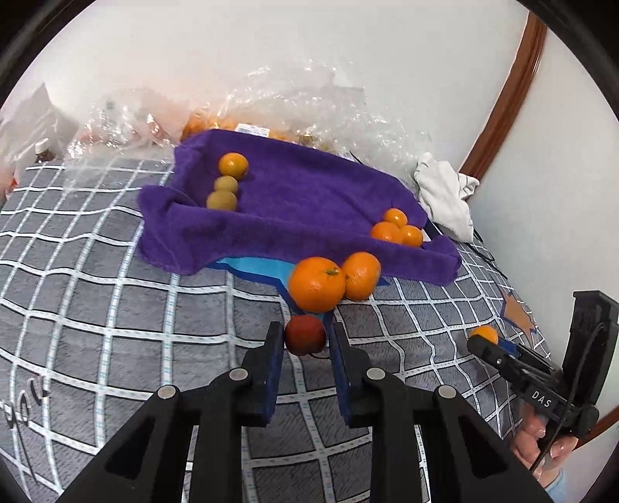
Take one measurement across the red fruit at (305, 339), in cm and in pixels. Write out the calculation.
Physical size ~ 2.1 cm
Edges: (302, 315), (307, 354)
Size in the image = sqrt((307 - 302)**2 + (354 - 315)**2) = 39 px
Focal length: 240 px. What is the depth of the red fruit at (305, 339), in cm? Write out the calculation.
Depth = focal length * physical size / size in the image = 240 * 2.1 / 39 = 12.9 cm
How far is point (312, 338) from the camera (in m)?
0.118
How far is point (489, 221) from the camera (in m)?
0.543
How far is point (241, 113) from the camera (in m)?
0.339
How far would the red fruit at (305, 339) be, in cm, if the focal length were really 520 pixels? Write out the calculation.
Depth = focal length * physical size / size in the image = 520 * 2.1 / 39 = 28.0 cm
